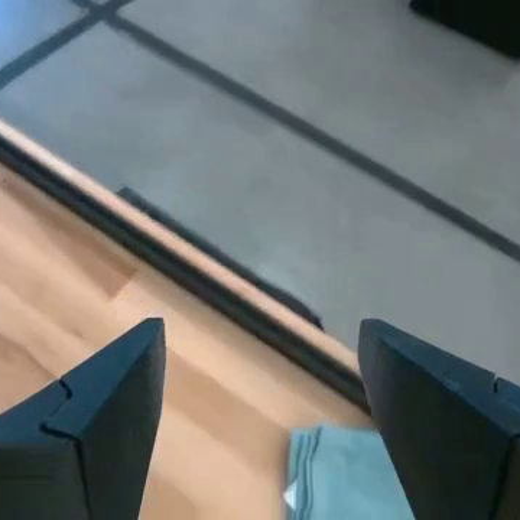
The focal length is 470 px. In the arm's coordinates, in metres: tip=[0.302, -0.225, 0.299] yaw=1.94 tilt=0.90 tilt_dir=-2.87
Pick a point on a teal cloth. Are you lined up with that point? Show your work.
Teal cloth: pixel (343, 481)
Where the gripper would land, going straight down: (196, 477)
Error right in the image ~ 0.118 m
Error up in the image ~ -0.003 m
Image right, in the arm's axes = (cos(yaw), sin(yaw)) = (cos(1.94), sin(1.94)) = (-0.361, 0.933)
Image up, in the arm's axes = (-sin(yaw), cos(yaw)) = (-0.933, -0.361)
Move = error right * image right + error up * image up = 0.118 * (-0.361, 0.933) + (-0.003) * (-0.933, -0.361) = (-0.040, 0.111) m
Target = tip + move = (0.302, -0.225) + (-0.040, 0.111) = (0.262, -0.114) m
Distance to move = sqrt((-0.040)**2 + 0.111**2) = 0.118 m
Lined up (within 0.02 m)? 0.118 >= 0.02, so no
